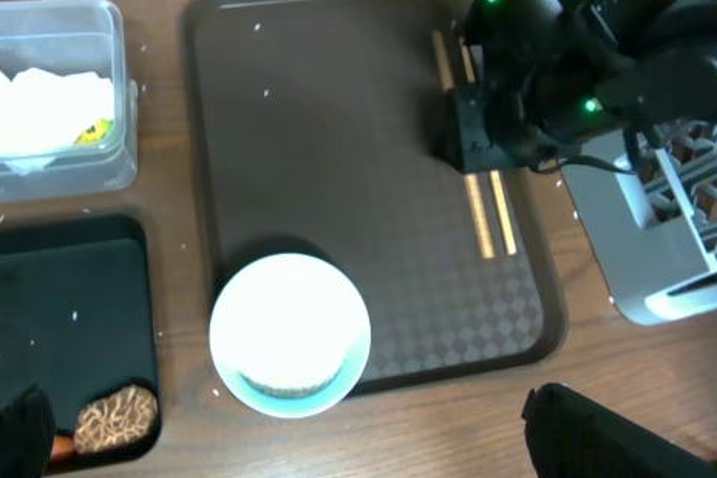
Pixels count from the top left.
(1) hand lined up w/ the black tray at [314, 78] to within 40 millimetres? Return a boolean.
Solution: true
(2) What's the distance between the gripper's fingertips and the white bowl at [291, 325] (millimetres)?
Solution: 319 millimetres
(3) How far ahead of your fingertips is the black tray at [314, 78], counting only the way the gripper faces (millimetres)?
Solution: 441 millimetres
